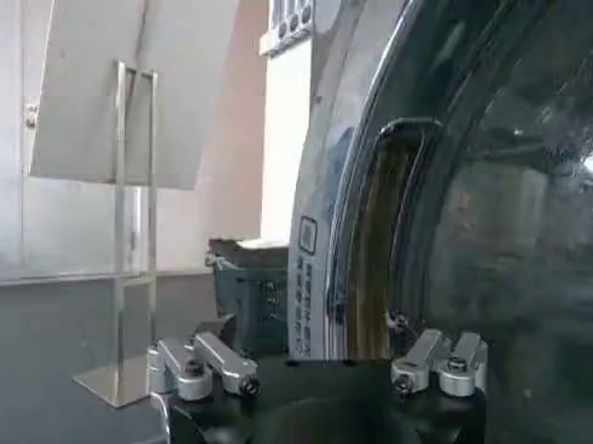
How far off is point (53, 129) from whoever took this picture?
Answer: 116.1 centimetres
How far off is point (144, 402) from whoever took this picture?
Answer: 123.5 centimetres
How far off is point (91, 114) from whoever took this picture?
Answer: 121.4 centimetres
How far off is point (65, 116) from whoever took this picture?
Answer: 117.2 centimetres
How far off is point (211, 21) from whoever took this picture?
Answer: 135.5 centimetres
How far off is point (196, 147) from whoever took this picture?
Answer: 147.8 centimetres
